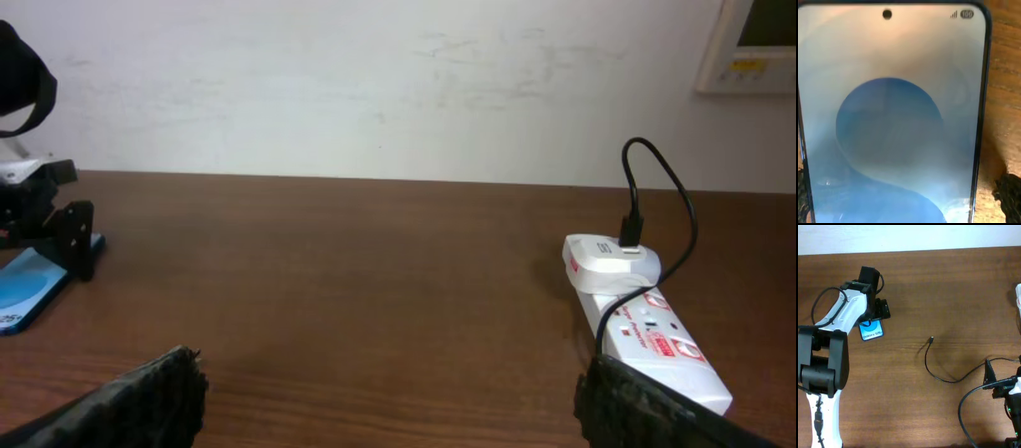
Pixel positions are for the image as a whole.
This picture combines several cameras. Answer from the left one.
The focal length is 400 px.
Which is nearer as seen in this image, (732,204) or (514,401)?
(514,401)

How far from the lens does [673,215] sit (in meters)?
0.511

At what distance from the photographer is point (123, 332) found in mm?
346

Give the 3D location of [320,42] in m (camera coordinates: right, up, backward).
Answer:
(-0.100, 0.245, -0.545)

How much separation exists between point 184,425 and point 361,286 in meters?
0.312

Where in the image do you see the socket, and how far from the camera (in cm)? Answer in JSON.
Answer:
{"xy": [647, 330], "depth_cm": 30.5}

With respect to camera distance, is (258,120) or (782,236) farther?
(258,120)

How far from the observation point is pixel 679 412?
0.213 feet

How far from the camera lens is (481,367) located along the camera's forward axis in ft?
1.014

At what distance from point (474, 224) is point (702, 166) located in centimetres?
34.7

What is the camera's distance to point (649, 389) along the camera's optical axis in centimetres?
7.2

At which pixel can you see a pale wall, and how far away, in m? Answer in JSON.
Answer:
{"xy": [372, 75], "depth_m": 0.557}

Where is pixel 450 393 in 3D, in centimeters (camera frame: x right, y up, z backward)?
(4.1, -12.3, -28.9)

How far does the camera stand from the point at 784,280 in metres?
0.398

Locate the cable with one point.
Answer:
[680, 187]

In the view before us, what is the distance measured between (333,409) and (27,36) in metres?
0.708

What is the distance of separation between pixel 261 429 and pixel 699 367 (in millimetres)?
301

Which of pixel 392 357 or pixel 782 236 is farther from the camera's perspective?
pixel 782 236

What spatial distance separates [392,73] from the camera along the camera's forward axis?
0.552m

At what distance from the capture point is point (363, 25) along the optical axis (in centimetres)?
52.8
